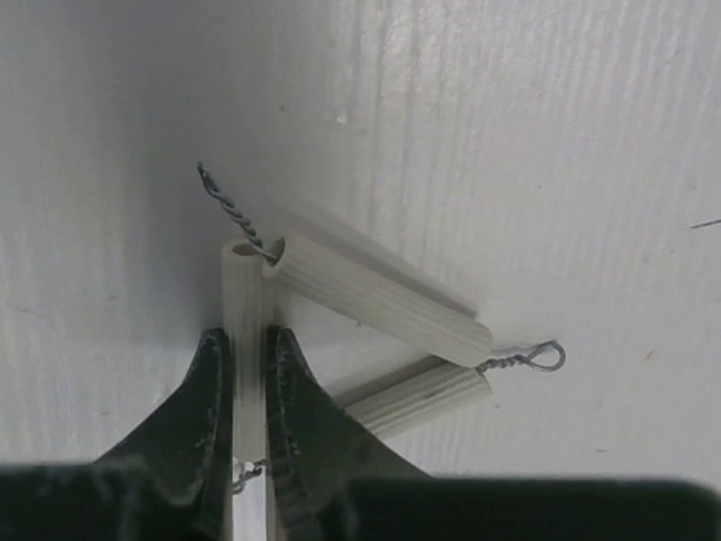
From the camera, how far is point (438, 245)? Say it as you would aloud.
Fifteen centimetres
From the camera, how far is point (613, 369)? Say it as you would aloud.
Seventeen centimetres
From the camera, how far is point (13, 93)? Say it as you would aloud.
Twelve centimetres
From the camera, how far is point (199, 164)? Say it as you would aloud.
Thirteen centimetres
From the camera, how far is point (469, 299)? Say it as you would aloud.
Fifteen centimetres
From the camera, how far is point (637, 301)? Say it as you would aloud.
Sixteen centimetres
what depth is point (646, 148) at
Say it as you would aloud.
Fourteen centimetres
